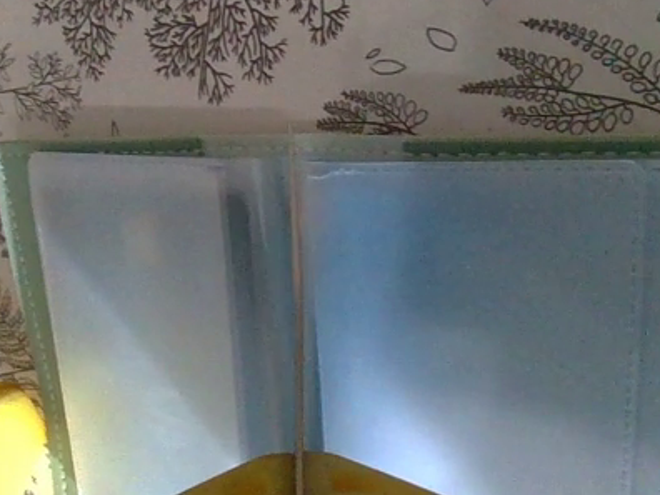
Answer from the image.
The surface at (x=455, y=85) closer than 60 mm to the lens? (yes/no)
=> no
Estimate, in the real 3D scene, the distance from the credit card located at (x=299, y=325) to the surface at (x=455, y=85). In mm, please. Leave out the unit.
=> 49
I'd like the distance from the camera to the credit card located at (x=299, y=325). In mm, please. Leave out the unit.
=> 118
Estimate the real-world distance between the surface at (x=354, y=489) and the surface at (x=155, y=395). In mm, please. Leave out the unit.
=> 73
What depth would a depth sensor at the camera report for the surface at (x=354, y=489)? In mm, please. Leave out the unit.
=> 80
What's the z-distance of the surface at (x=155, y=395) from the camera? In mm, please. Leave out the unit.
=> 140
